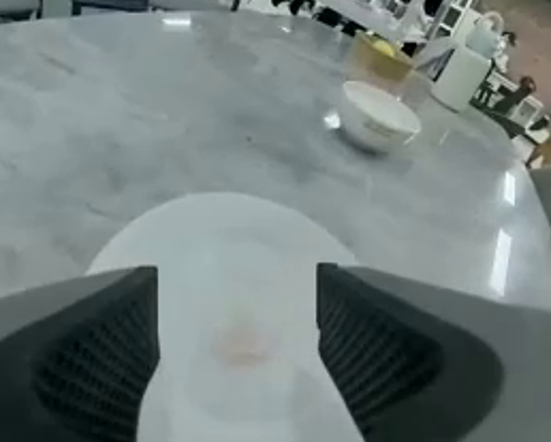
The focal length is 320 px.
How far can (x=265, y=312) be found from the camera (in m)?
0.185

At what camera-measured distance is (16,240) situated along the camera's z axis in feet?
0.481

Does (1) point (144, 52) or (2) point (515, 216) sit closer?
(1) point (144, 52)

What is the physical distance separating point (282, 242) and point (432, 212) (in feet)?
0.634

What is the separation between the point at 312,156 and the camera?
31.1cm

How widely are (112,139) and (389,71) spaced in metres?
0.597

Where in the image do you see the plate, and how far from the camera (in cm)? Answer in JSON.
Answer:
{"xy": [231, 253], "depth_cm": 19.8}

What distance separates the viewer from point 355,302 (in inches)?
3.56

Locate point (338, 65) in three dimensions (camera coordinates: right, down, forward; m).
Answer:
(0.126, -0.284, 0.550)

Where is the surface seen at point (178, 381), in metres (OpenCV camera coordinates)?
(-0.041, 0.074, 0.144)

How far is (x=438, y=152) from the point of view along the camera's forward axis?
44.6 cm

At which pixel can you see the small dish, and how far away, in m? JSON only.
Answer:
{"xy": [376, 118], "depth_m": 0.312}

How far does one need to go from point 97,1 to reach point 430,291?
1644mm

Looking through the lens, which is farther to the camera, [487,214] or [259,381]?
[487,214]

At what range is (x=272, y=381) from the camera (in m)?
0.163

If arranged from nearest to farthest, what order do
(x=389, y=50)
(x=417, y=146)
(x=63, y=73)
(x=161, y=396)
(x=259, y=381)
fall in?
1. (x=161, y=396)
2. (x=259, y=381)
3. (x=63, y=73)
4. (x=417, y=146)
5. (x=389, y=50)

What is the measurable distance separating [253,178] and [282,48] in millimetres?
368

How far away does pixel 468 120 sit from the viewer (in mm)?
648

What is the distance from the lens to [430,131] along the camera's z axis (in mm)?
492
